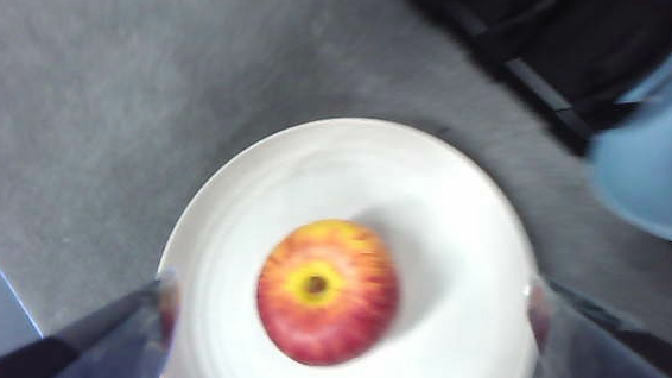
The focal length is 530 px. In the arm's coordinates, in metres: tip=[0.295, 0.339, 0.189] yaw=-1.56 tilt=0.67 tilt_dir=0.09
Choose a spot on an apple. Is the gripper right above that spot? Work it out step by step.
Apple: pixel (327, 290)
Going straight down, the gripper lands at: (367, 313)
Offset right in the picture ≈ -0.018 m
Offset up in the picture ≈ 0.010 m
Picture right, in the arm's axes = (cos(yaw), sin(yaw)) = (cos(-1.56), sin(-1.56)) = (0.011, -1.000)
Picture up, in the arm's axes = (-sin(yaw), cos(yaw)) = (1.000, 0.011)
Move = offset right * picture right + offset up * picture up = -0.018 * (0.011, -1.000) + 0.010 * (1.000, 0.011) = (0.010, 0.018) m
New position = tip + move = (0.295, 0.339) + (0.010, 0.018) = (0.305, 0.357) m
Length of the move = sqrt(0.010^2 + 0.018^2) = 0.021 m
Lined up (within 0.02 m)? 0.021 >= 0.02, so no
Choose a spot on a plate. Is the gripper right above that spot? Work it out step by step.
Plate: pixel (442, 209)
Going straight down, the gripper lands at: (367, 313)
Offset right in the picture ≈ 0.040 m
Offset up in the picture ≈ 0.061 m
Picture right, in the arm's axes = (cos(yaw), sin(yaw)) = (cos(-1.56), sin(-1.56)) = (0.011, -1.000)
Picture up, in the arm's axes = (-sin(yaw), cos(yaw)) = (1.000, 0.011)
Move = offset right * picture right + offset up * picture up = 0.040 * (0.011, -1.000) + 0.061 * (1.000, 0.011) = (0.061, -0.039) m
New position = tip + move = (0.295, 0.339) + (0.061, -0.039) = (0.356, 0.300) m
Length of the move = sqrt(0.061^2 + (-0.039)^2) = 0.072 m
Lined up (within 0.02 m)? 0.072 >= 0.02, so no
